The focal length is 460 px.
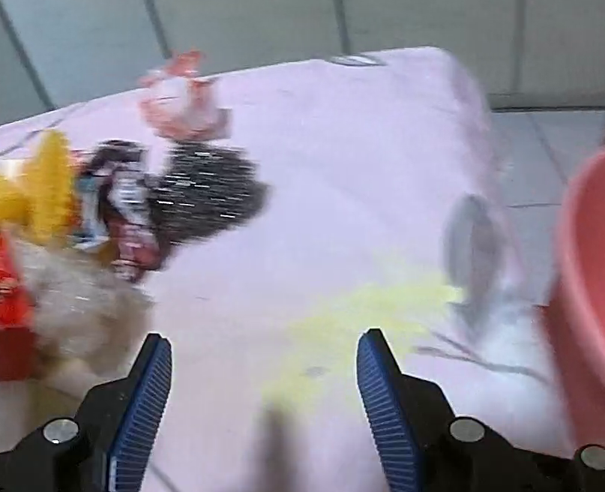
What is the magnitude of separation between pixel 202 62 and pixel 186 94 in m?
0.748

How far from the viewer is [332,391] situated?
0.196 meters

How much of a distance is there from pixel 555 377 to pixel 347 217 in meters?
0.140

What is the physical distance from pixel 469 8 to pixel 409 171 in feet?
2.534

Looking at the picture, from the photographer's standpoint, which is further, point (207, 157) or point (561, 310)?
point (207, 157)

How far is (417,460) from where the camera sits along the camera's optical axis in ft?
0.243

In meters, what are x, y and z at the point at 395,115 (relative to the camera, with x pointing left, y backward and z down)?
(-0.064, -0.299, -0.087)

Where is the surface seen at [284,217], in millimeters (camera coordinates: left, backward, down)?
(10, -268, -17)

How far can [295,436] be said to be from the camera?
0.605 feet

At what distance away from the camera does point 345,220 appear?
0.258m

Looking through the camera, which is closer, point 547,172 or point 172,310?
point 172,310

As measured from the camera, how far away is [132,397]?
0.085 metres

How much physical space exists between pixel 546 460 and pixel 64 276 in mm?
219

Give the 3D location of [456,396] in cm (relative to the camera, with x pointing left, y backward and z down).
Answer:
(-6.5, -18.1, 6.3)

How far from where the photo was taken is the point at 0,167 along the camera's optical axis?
1.160 feet

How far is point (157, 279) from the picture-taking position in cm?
25.4

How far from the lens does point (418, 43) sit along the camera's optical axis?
907 millimetres

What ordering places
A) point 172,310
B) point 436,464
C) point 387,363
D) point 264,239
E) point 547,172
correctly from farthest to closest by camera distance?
1. point 547,172
2. point 264,239
3. point 172,310
4. point 387,363
5. point 436,464

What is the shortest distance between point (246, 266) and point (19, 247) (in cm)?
13.2

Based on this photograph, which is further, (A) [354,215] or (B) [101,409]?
(A) [354,215]

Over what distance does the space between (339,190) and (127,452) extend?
0.217 metres

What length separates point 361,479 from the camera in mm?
167

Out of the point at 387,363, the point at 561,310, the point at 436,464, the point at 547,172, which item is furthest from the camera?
the point at 547,172
